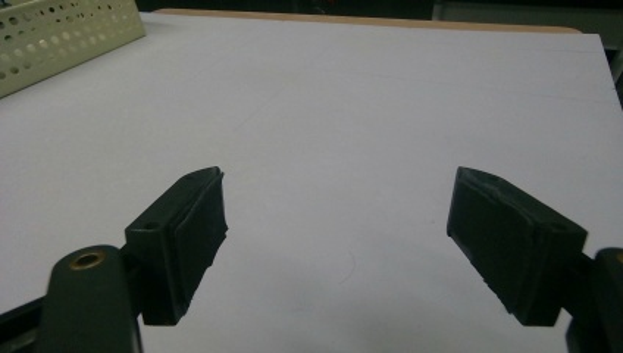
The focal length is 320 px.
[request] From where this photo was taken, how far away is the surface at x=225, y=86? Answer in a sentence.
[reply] The z-distance from the camera to the surface at x=225, y=86 is 34 cm.
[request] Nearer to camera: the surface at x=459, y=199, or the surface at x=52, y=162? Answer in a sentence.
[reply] The surface at x=459, y=199 and the surface at x=52, y=162 differ in depth, and the closer of them is the surface at x=459, y=199.
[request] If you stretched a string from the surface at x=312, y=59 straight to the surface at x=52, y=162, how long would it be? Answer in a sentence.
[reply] The surface at x=312, y=59 and the surface at x=52, y=162 sit about 27 cm from each other.
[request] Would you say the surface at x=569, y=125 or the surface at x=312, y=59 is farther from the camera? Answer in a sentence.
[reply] Comparing the surface at x=569, y=125 with the surface at x=312, y=59, the object at greater depth is the surface at x=312, y=59.
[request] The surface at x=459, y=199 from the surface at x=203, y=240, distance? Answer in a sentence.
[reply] The estimated distance from the surface at x=203, y=240 to the surface at x=459, y=199 is 7 cm.
